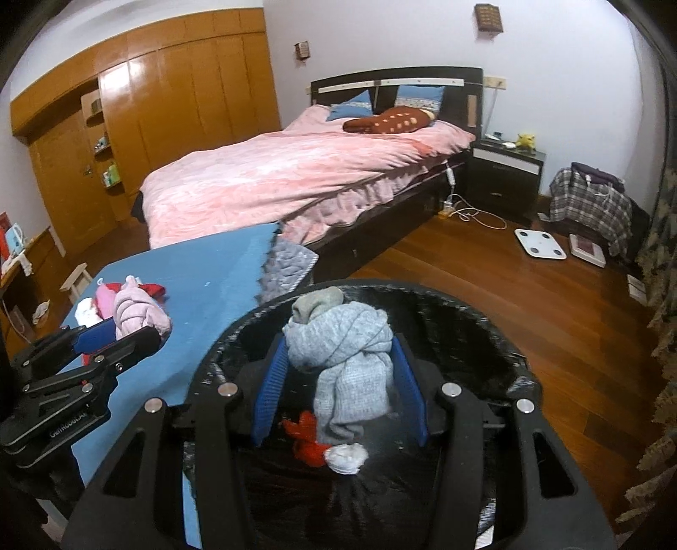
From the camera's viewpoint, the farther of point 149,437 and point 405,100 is point 405,100.
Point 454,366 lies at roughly 0.28 meters from the camera.
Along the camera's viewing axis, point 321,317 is 0.11 meters out.
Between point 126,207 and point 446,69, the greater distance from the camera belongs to point 126,207.
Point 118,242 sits 2.10 meters from the camera.
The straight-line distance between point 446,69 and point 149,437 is 2.26 meters.
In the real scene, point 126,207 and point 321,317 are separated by 3.51 meters, point to point.
